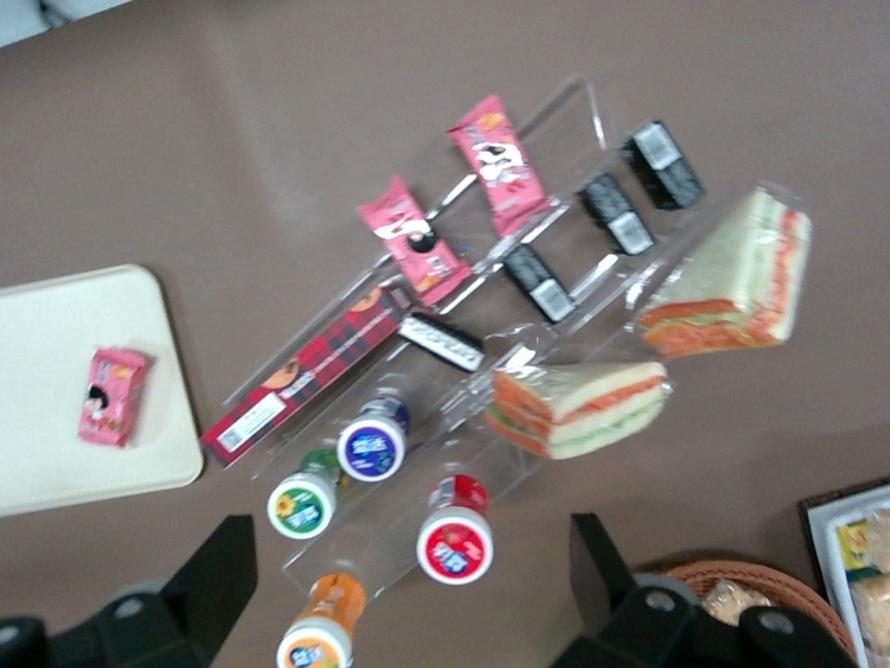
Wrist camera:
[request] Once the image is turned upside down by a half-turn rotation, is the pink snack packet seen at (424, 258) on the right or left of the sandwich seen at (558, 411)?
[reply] right
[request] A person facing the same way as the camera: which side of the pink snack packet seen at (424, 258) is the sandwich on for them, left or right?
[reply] right
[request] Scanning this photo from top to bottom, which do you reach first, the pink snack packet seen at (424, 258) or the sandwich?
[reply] the pink snack packet
